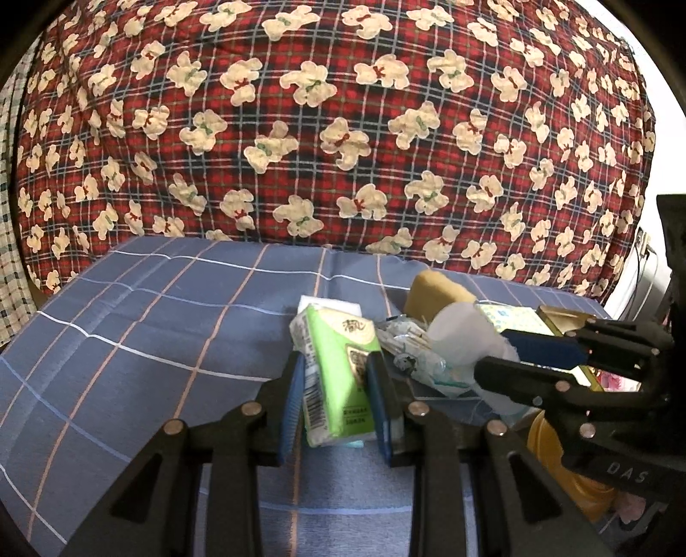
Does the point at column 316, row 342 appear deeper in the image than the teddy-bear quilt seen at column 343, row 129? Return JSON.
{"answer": false}
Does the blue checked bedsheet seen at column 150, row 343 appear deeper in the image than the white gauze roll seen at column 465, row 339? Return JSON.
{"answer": true}
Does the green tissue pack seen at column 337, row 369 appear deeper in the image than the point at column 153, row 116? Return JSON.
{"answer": false}
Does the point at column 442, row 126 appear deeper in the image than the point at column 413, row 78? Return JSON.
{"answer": true}
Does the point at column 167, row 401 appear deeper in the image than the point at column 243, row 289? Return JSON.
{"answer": false}
